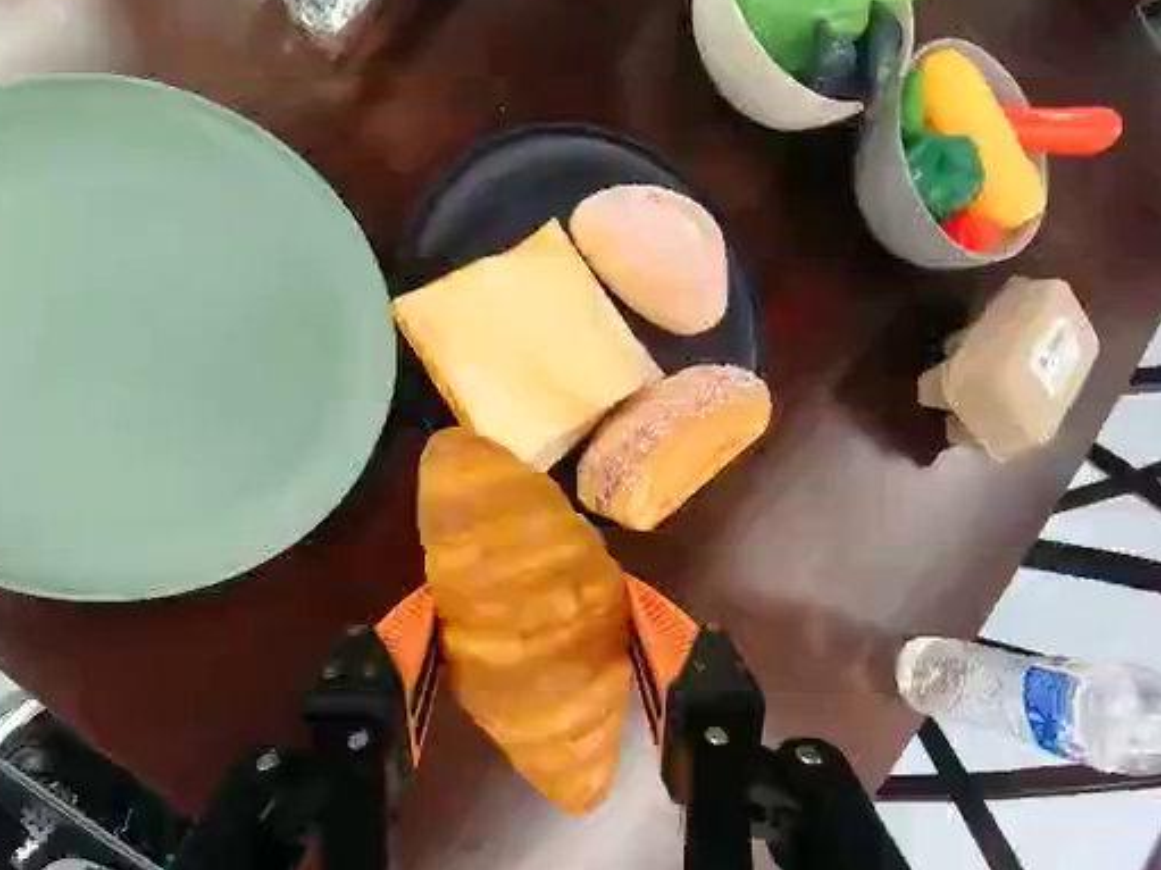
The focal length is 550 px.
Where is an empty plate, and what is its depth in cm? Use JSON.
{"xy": [94, 335], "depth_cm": 26.9}
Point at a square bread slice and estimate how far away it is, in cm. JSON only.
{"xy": [523, 348], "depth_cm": 30.5}
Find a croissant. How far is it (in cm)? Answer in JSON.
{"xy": [528, 609], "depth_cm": 16.0}
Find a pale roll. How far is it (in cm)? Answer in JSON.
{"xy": [650, 260], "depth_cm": 32.2}
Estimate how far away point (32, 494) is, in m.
0.259
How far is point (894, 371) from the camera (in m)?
0.447
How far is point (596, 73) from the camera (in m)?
0.365
